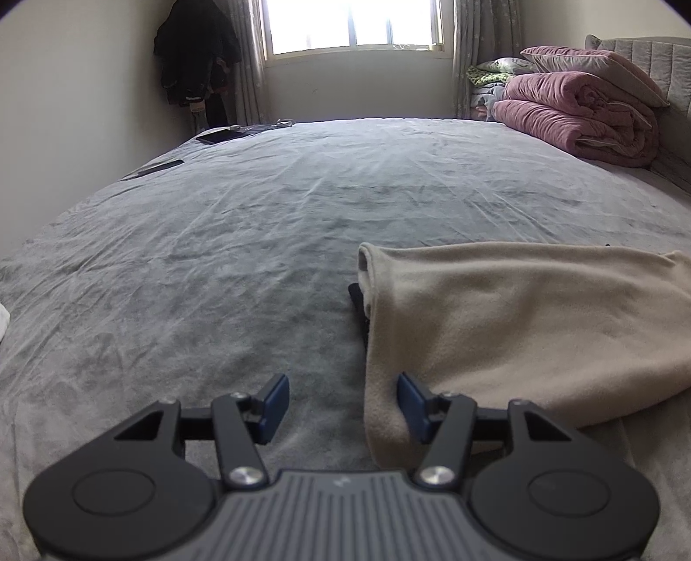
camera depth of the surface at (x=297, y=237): 0.33 metres
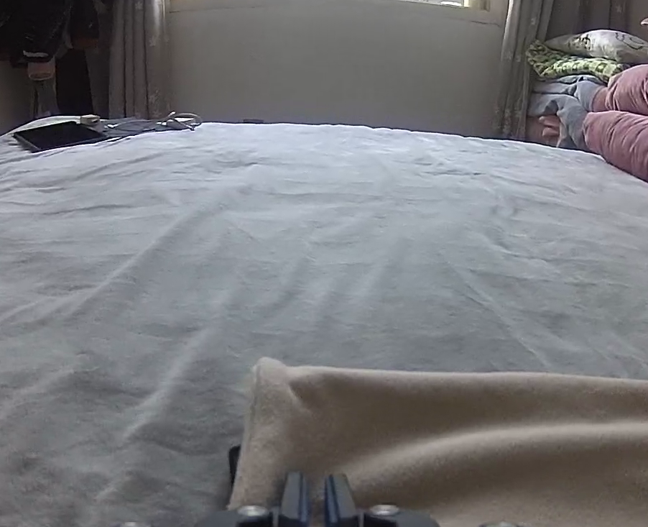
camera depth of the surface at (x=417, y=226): 0.52 metres
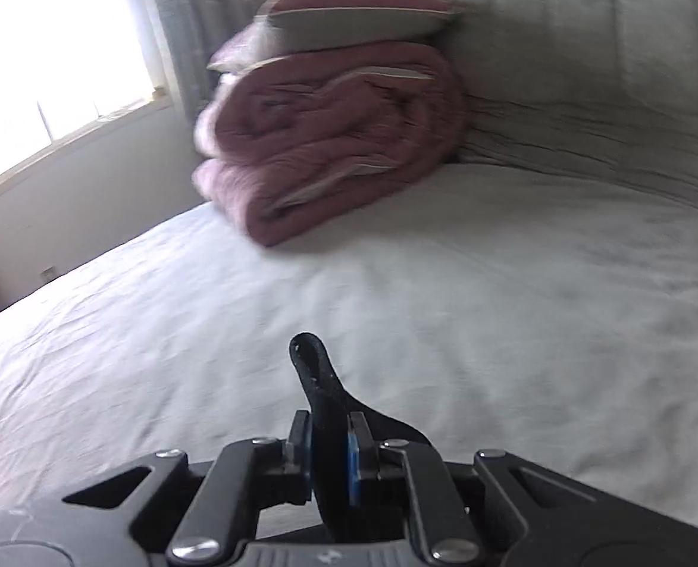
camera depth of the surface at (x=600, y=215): 0.48 metres
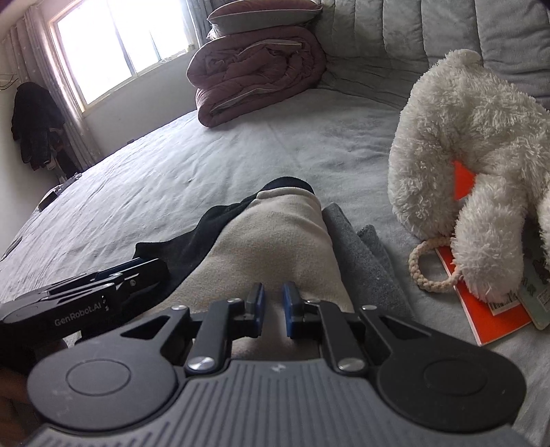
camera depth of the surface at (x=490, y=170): 0.15 metres
